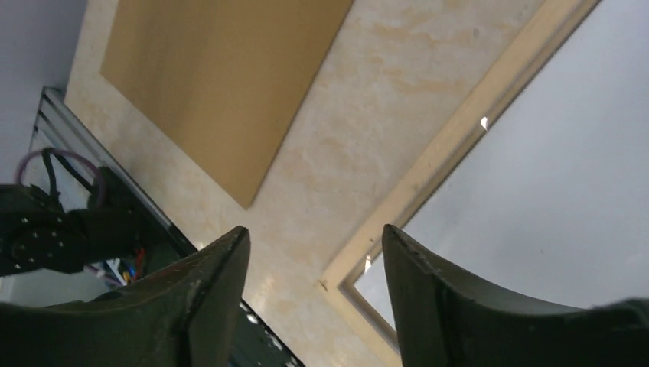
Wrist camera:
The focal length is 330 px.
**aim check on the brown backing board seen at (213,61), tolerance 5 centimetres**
No

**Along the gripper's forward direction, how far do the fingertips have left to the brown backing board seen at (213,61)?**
22.5 centimetres

